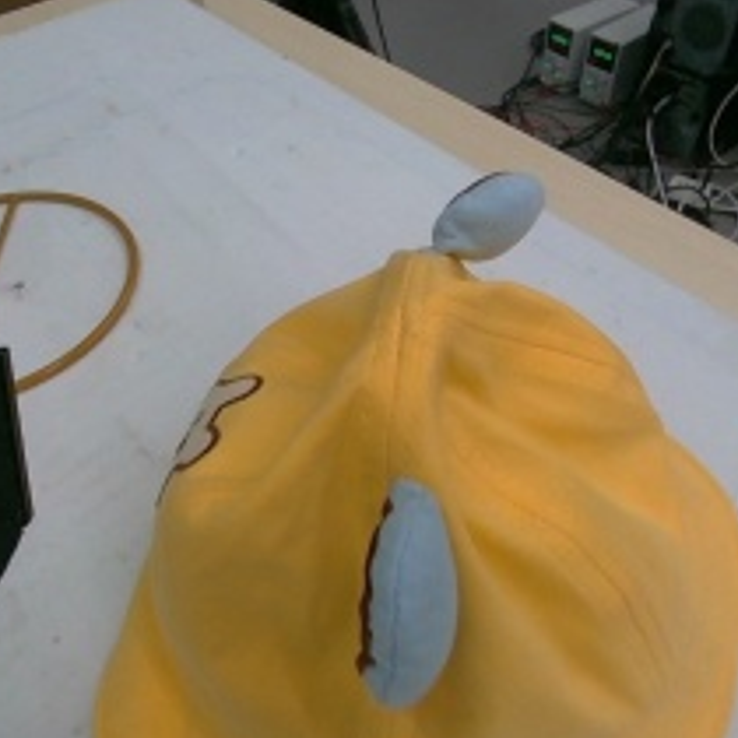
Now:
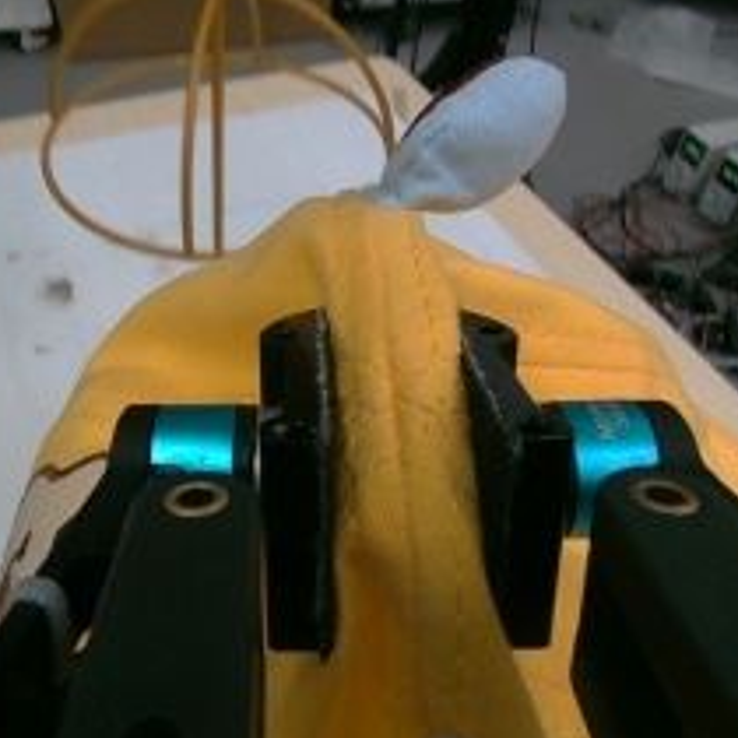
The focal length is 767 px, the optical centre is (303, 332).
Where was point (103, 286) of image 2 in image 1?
out of view
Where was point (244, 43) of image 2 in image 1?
hidden
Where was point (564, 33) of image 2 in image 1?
out of view
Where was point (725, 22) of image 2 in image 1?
out of view
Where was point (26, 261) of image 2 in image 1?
out of view
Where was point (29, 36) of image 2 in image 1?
out of view
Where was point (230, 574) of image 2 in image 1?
on the gripper
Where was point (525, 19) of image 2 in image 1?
out of view
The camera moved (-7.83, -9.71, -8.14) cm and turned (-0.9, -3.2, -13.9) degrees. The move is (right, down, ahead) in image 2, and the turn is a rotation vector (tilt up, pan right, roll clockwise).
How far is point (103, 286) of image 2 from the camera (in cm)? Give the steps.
In image 1: out of view, so can't triangulate
Estimated depth ≈ 53.6 cm
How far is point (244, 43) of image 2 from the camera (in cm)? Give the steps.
In image 1: hidden, so can't triangulate
Estimated depth ≈ 215.1 cm
